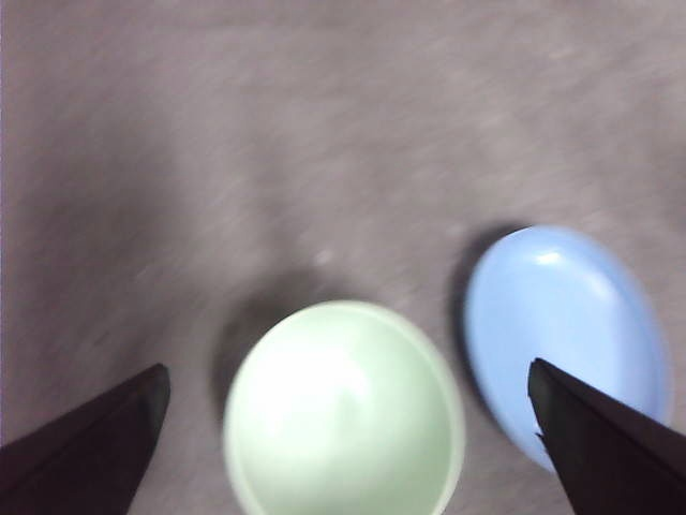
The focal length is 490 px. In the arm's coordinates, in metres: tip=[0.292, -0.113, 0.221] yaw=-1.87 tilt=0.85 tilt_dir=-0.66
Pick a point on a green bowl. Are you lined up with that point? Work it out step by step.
Green bowl: pixel (344, 424)
Spot straight below the gripper: (232, 436)
Gap right in the image ≈ 0.072 m
Gap up in the image ≈ 0.009 m
Image right, in the arm's axes = (cos(yaw), sin(yaw)) = (cos(-1.87), sin(-1.87)) = (-0.295, -0.956)
Image up, in the arm's axes = (-sin(yaw), cos(yaw)) = (0.956, -0.295)
Move = gap right · image right + gap up · image up = 0.072 · (-0.295, -0.956) + 0.009 · (0.956, -0.295) = (-0.013, -0.071) m
New position = tip + move = (0.292, -0.113) + (-0.013, -0.071) = (0.279, -0.184) m
Distance to move = √((-0.013)² + (-0.071)²) = 0.072 m
Lined up (within 0.02 m)? 0.072 ≥ 0.02, so no
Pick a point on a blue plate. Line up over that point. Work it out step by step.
Blue plate: pixel (551, 297)
Spot straight below the gripper: (232, 436)
Gap right in the image ≈ 0.254 m
Gap up in the image ≈ 0.115 m
Image right, in the arm's axes = (cos(yaw), sin(yaw)) = (cos(-1.87), sin(-1.87)) = (-0.295, -0.956)
Image up, in the arm's axes = (-sin(yaw), cos(yaw)) = (0.956, -0.295)
Move = gap right · image right + gap up · image up = 0.254 · (-0.295, -0.956) + 0.115 · (0.956, -0.295) = (0.035, -0.277) m
New position = tip + move = (0.292, -0.113) + (0.035, -0.277) = (0.327, -0.390) m
Distance to move = √(0.035² + (-0.277)²) = 0.279 m
Lined up before moving (within 0.02 m)? 0.279 ≥ 0.02, so no
